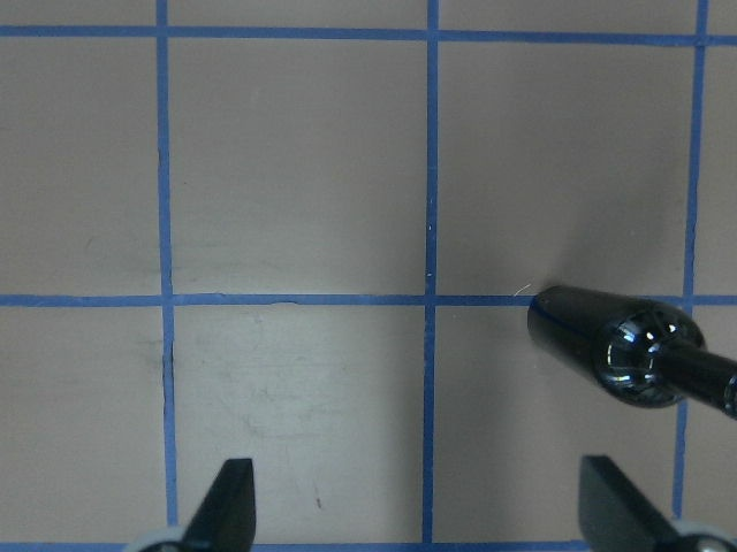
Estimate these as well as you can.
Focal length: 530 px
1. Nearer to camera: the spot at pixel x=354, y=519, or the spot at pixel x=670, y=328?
the spot at pixel x=670, y=328
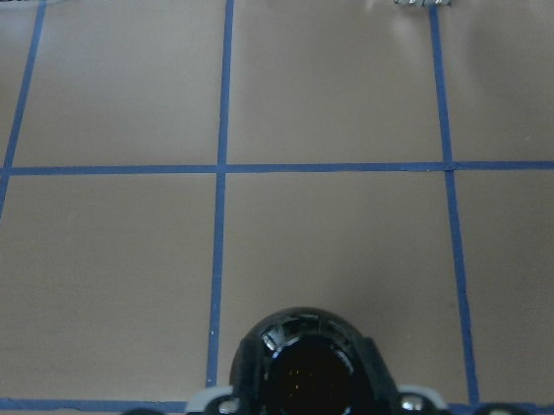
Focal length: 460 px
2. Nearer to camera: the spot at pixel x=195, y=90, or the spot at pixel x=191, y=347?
the spot at pixel x=191, y=347
